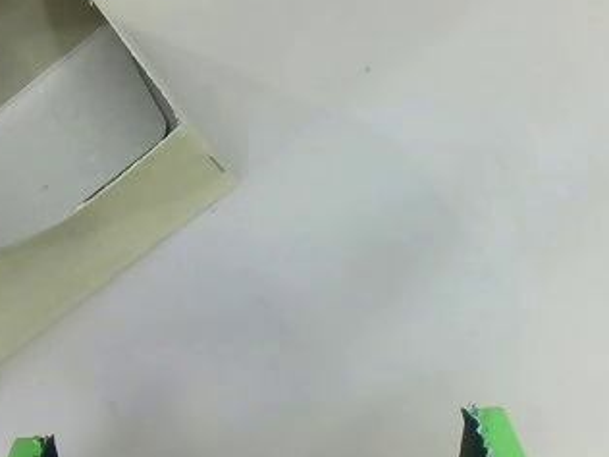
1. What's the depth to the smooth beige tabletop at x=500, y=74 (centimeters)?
24.6cm
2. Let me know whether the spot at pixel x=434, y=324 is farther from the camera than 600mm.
No
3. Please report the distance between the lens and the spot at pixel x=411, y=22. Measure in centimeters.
25.1cm
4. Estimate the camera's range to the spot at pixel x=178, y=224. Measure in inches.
9.6in
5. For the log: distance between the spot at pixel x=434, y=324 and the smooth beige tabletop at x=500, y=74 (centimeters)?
9.4cm
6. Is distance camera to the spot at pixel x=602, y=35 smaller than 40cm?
Yes
